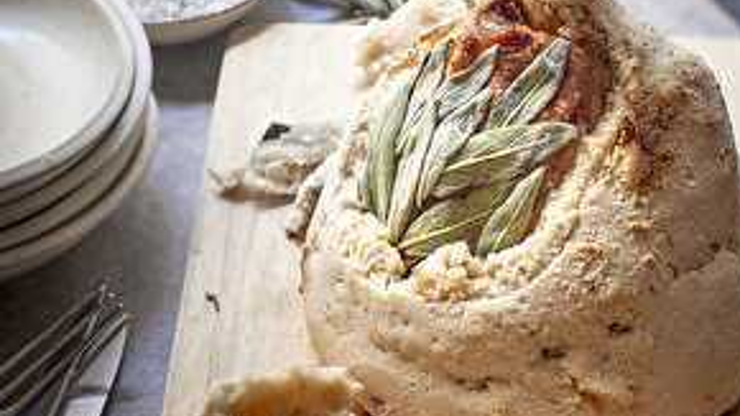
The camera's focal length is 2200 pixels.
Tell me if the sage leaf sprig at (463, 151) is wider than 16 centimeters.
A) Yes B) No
B) No
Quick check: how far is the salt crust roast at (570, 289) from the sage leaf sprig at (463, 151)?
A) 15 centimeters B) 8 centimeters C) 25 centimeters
B) 8 centimeters
